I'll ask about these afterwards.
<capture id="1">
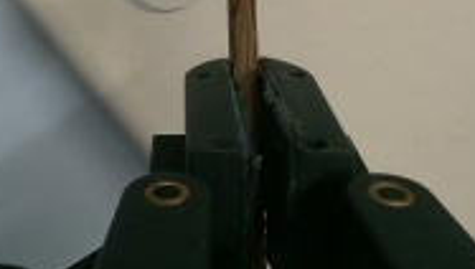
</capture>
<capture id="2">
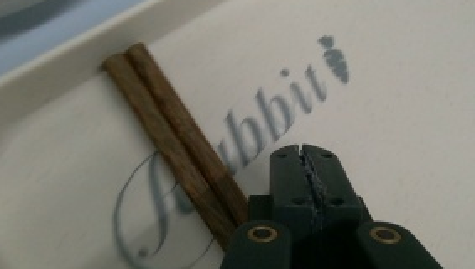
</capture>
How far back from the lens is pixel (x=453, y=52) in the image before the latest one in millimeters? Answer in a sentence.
It's about 194 mm away.
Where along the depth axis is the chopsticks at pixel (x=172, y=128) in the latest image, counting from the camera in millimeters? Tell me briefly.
115 mm.
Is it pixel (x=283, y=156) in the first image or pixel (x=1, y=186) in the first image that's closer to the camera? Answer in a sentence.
Pixel (x=283, y=156) in the first image is nearer the lens.
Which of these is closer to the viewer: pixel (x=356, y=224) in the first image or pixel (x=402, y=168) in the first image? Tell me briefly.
Going with pixel (x=356, y=224) in the first image.
